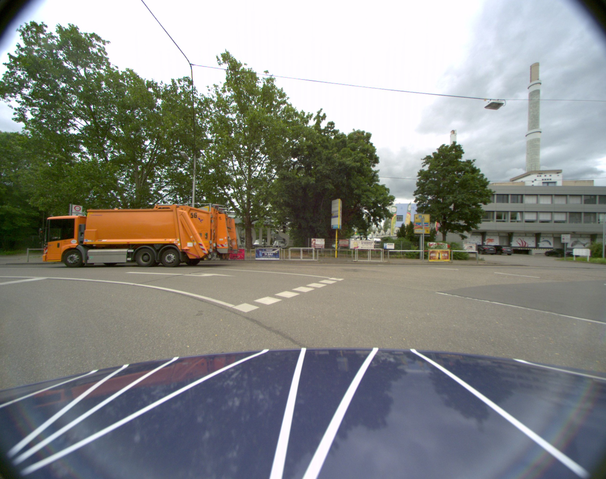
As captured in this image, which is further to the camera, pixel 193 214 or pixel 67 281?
pixel 193 214

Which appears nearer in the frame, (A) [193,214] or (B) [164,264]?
(A) [193,214]

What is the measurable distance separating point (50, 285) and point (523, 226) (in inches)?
2282

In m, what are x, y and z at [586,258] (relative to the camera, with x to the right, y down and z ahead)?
(30.81, 1.80, 23.20)

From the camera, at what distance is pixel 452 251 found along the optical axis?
19.6m

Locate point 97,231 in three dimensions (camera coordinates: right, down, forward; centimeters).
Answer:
(-1109, -54, 1140)

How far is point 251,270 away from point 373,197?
1240 centimetres

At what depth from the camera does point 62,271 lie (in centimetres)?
1081

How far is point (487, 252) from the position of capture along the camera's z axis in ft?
117

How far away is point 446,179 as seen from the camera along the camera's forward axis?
21.6m

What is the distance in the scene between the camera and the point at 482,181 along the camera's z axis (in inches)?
772

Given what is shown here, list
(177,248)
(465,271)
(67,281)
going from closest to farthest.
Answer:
(67,281), (177,248), (465,271)

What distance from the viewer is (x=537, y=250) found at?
39627mm

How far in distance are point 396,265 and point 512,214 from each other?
42.7 meters

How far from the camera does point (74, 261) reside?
11275 mm

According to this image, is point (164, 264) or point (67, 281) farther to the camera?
point (164, 264)

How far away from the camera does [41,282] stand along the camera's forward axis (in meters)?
7.81

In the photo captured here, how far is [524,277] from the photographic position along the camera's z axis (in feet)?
33.9

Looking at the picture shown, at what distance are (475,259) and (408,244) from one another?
656cm

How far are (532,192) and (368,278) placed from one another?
162ft

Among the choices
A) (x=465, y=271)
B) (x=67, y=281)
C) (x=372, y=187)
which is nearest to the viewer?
(x=67, y=281)

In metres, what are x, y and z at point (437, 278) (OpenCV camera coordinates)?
(5.91, 1.62, 9.44)

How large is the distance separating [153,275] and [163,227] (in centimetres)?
316
